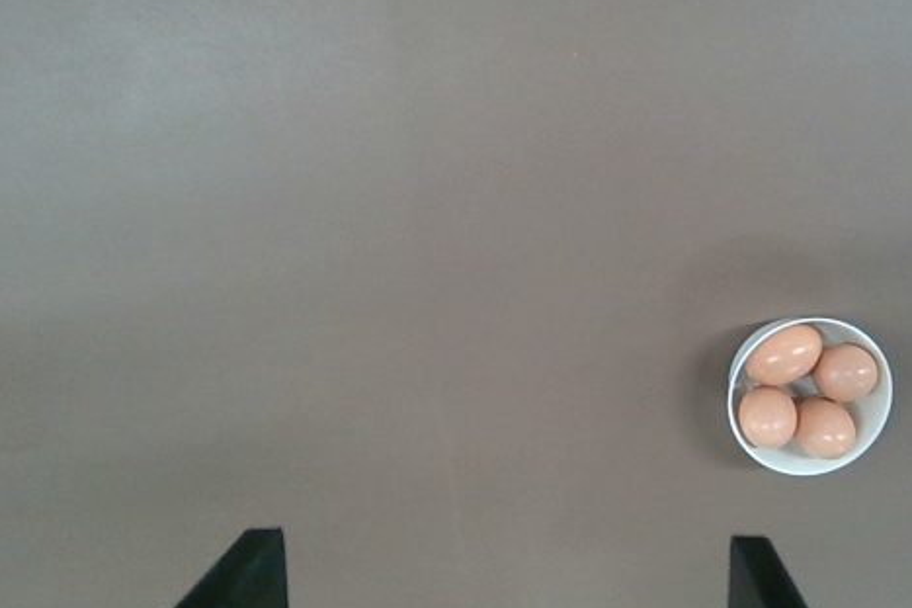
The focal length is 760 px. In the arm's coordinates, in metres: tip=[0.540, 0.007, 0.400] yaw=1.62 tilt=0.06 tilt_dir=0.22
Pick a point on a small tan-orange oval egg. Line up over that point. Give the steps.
Small tan-orange oval egg: pixel (789, 350)
Spot straight below the gripper: (537, 261)
Error right in the picture ~ 0.179 m
Error up in the picture ~ -0.061 m
Picture right, in the arm's axes = (cos(yaw), sin(yaw)) = (cos(1.62), sin(1.62)) = (-0.049, 0.999)
Picture up, in the arm's axes = (-sin(yaw), cos(yaw)) = (-0.999, -0.049)
Move = error right * picture right + error up * picture up = 0.179 * (-0.049, 0.999) + (-0.061) * (-0.999, -0.049) = (0.052, 0.182) m
Target = tip + move = (0.540, 0.007) + (0.052, 0.182) = (0.592, 0.189) m
Distance to move = sqrt(0.052**2 + 0.182**2) = 0.189 m
Lined up to begin with (within 0.02 m)? 0.189 >= 0.02, so no
